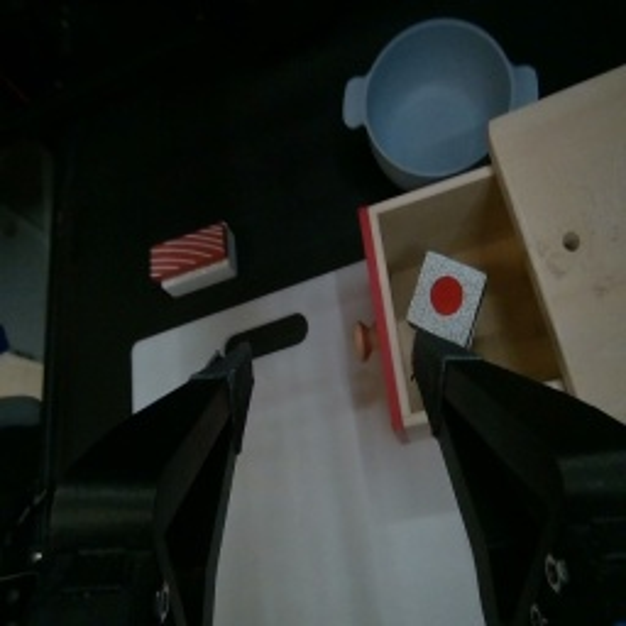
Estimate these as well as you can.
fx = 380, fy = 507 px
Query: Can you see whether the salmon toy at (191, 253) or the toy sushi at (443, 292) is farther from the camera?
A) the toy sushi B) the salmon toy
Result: B
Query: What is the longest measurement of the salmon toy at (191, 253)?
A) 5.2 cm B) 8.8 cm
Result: B
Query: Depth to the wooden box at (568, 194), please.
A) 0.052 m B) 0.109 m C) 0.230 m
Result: C
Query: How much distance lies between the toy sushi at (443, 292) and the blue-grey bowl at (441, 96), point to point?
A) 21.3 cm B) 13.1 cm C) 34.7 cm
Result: A
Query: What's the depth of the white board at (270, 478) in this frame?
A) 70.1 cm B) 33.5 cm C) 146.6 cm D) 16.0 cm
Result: B
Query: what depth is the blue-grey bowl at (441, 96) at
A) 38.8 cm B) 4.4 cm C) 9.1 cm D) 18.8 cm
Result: A
